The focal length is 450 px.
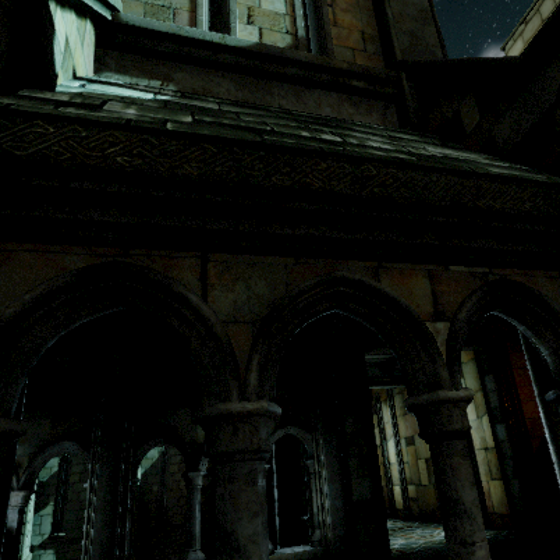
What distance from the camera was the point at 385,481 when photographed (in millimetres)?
13436

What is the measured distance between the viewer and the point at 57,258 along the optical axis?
1.92m

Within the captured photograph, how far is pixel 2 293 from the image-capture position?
1829mm

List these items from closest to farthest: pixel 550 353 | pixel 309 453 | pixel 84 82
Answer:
pixel 550 353
pixel 84 82
pixel 309 453

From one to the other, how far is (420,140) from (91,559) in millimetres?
6300

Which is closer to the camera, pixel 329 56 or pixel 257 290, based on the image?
pixel 257 290

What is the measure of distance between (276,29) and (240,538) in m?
4.56

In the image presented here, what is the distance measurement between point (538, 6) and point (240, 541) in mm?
11611

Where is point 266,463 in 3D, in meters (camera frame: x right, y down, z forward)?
(-0.18, 2.92, 7.06)

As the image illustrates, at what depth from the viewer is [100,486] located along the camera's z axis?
627 cm

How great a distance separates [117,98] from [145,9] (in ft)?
7.58

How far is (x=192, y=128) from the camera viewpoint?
198 cm

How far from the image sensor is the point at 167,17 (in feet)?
14.3

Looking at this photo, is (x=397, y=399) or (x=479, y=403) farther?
(x=397, y=399)

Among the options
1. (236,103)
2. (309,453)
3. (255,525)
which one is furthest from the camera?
(309,453)

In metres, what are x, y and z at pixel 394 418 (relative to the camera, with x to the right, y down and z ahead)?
(3.48, 4.18, 12.86)

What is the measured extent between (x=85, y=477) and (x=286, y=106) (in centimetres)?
1643

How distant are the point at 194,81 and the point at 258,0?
143cm

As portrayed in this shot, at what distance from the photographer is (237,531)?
1.65 m

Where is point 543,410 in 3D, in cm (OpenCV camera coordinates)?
(159, 79, 245)

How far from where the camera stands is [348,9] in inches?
198

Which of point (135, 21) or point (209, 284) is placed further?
point (135, 21)

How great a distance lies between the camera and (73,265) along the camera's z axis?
192cm
